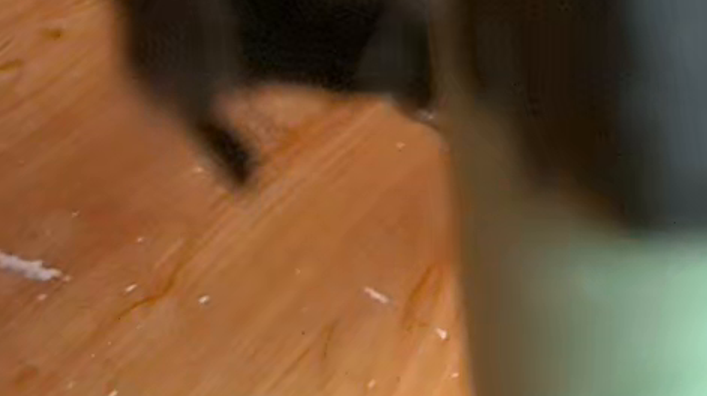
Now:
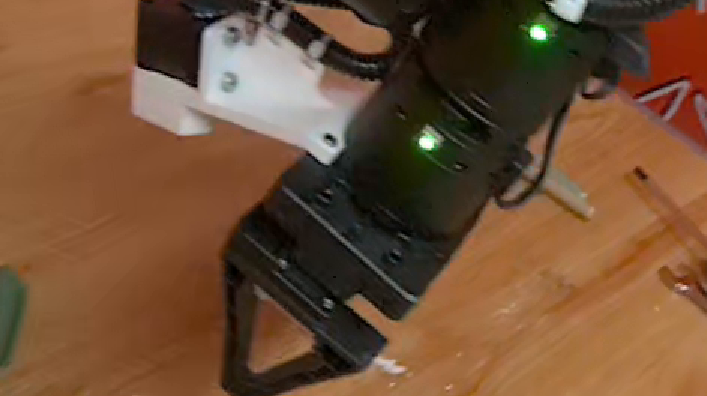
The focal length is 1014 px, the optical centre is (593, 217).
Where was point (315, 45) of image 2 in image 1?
moved
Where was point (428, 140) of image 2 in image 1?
moved
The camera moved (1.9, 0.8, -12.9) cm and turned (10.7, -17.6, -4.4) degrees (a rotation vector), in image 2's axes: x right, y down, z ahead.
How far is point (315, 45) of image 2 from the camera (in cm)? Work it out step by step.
Same point in image 1: it moved, so can't triangulate
Depth by eye ≈ 38.7 cm
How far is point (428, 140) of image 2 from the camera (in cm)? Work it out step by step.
Same point in image 1: it moved, so can't triangulate
Depth by eye ≈ 36.1 cm
